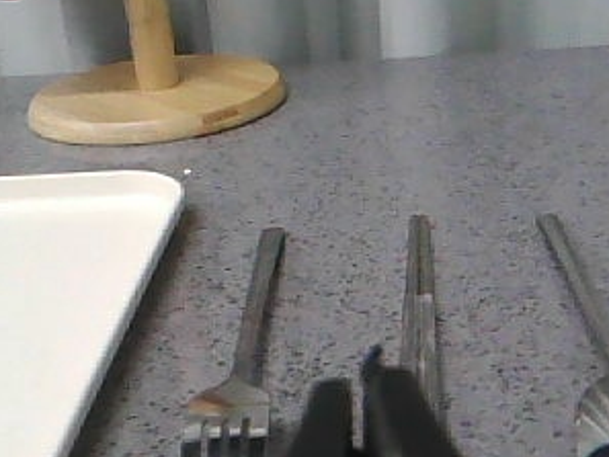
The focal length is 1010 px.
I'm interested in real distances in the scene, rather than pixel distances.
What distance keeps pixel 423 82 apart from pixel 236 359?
32.2 centimetres

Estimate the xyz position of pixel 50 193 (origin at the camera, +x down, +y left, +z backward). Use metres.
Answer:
(-0.016, 0.116, -0.467)

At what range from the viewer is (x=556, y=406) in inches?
11.67

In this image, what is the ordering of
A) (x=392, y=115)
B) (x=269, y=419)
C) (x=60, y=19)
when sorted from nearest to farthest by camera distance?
1. (x=269, y=419)
2. (x=392, y=115)
3. (x=60, y=19)

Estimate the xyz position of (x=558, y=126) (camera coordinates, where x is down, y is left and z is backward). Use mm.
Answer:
(-53, -133, -520)

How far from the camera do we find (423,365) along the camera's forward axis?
1.052 ft

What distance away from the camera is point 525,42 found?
671 mm

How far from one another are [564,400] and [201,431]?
0.352 ft

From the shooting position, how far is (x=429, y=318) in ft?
1.140

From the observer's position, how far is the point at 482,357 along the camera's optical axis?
1.061 ft

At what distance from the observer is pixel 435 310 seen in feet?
1.160

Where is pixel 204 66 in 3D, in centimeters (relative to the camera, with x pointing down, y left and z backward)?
(-10.2, 6.3, -63.5)

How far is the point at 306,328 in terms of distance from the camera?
1.146ft

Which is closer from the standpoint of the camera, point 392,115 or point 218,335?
point 218,335

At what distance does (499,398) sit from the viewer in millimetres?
302

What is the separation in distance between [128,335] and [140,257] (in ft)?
0.199

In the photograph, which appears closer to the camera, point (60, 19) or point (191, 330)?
point (191, 330)

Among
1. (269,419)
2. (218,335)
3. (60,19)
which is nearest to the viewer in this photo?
(269,419)

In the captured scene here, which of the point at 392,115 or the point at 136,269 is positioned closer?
the point at 136,269

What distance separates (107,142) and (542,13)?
0.998 ft

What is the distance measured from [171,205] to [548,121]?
21.4cm

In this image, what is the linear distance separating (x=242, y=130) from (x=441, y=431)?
18.25 inches

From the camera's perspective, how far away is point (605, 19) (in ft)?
2.151
